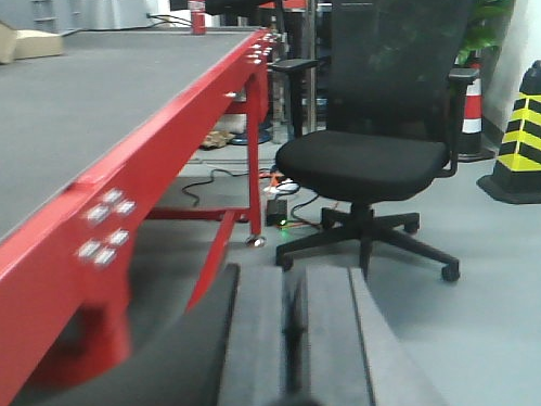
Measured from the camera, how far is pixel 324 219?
2.078 m

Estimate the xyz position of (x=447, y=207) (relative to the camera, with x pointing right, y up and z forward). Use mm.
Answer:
(778, -21, 2354)

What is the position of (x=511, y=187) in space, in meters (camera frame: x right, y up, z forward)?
(1.072, 0.071, 2.382)

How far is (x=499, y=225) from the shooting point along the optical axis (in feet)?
7.135

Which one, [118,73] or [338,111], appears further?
[338,111]

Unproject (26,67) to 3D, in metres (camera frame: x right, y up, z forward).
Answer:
(-0.559, 0.311, 1.245)

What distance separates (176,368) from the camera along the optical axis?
83 millimetres

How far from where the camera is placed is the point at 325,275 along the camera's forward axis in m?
0.111

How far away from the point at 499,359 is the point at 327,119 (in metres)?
0.985

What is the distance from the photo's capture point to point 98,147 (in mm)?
688

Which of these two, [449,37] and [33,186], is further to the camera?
[449,37]

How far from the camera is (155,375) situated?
0.266 feet

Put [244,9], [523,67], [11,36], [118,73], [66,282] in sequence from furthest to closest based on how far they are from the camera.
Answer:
[523,67] → [244,9] → [11,36] → [118,73] → [66,282]

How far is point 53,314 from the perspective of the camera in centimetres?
47.1

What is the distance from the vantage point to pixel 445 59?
174.0 centimetres

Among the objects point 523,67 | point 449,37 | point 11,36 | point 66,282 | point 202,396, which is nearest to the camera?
point 202,396

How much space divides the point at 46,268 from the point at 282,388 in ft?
1.404

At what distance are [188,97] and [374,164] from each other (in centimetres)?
74.6

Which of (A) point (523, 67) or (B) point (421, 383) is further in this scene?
(A) point (523, 67)

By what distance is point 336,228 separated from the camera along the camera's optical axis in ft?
6.123

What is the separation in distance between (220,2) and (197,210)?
0.785m

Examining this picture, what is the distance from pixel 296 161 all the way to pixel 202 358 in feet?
5.010

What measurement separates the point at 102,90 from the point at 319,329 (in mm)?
990
